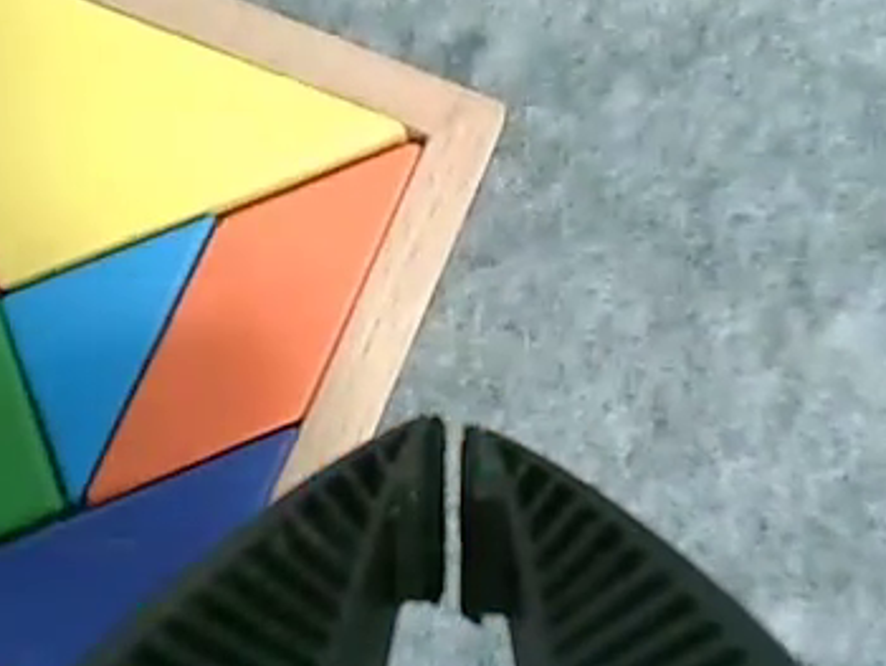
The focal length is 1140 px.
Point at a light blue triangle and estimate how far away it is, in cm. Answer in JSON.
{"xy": [87, 325], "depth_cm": 17.7}
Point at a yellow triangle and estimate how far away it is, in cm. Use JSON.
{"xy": [99, 130], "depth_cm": 18.6}
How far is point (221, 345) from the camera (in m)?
0.178
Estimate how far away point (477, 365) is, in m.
0.188
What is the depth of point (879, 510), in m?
0.184
